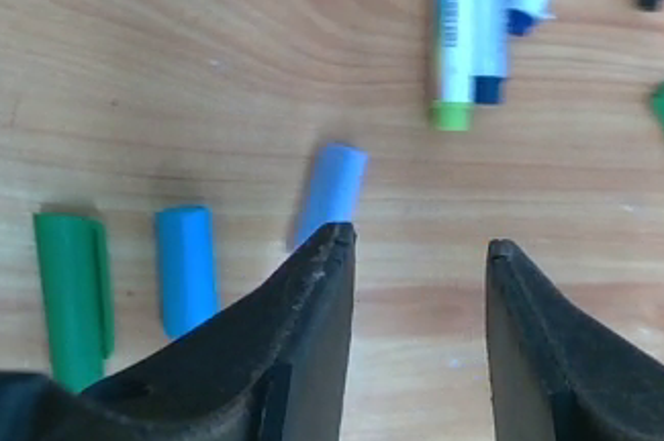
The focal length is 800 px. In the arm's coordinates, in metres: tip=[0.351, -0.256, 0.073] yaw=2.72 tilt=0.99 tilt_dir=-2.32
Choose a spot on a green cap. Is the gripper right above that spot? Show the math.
Green cap: pixel (70, 243)
Going straight down, the gripper lands at: (312, 232)
Offset right in the image ≈ -0.058 m
Offset up in the image ≈ -0.002 m
Image right, in the arm's axes = (cos(yaw), sin(yaw)) = (cos(2.72), sin(2.72)) = (-0.912, 0.409)
Image up, in the arm's axes = (-sin(yaw), cos(yaw)) = (-0.409, -0.912)
Move = offset right × image right + offset up × image up = -0.058 × (-0.912, 0.409) + (-0.002) × (-0.409, -0.912) = (0.054, -0.022) m
New position = tip + move = (0.351, -0.256) + (0.054, -0.022) = (0.405, -0.278) m
Distance to move = √(0.054² + (-0.022)²) = 0.058 m
Lined up (within 0.02 m)? 0.058 ≥ 0.02, so no
